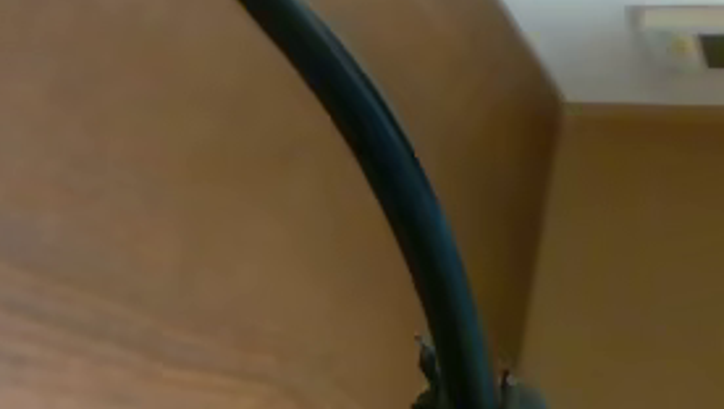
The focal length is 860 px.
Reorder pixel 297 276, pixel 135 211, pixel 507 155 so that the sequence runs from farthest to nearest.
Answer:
pixel 507 155 → pixel 297 276 → pixel 135 211

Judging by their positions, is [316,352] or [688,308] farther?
[688,308]

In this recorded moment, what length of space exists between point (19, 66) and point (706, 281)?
770 mm

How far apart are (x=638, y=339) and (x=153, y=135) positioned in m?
0.663

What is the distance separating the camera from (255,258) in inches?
21.46

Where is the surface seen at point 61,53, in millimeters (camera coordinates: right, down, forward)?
(-135, -70, 410)

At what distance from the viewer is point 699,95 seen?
3.139 ft

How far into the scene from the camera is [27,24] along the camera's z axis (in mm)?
392

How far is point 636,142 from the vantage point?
1.011 metres

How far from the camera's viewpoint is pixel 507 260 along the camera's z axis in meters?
0.924

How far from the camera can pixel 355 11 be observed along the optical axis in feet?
2.024

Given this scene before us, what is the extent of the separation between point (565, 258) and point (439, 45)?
378 mm

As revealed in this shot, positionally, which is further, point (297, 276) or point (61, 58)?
point (297, 276)

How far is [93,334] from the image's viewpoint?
1.452 feet

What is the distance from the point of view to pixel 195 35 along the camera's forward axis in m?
0.480

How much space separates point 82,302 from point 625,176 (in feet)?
2.393

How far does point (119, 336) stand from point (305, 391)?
0.180 m

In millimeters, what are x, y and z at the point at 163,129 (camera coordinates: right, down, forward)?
(-102, -40, 469)

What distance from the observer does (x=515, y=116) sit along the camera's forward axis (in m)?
0.915

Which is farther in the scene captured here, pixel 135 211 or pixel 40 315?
pixel 135 211

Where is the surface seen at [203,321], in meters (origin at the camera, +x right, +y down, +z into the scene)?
(-0.087, 0.065, 0.511)

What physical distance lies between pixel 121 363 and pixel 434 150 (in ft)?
1.186

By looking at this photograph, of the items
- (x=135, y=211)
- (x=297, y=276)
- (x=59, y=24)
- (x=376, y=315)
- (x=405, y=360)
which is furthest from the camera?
(x=405, y=360)
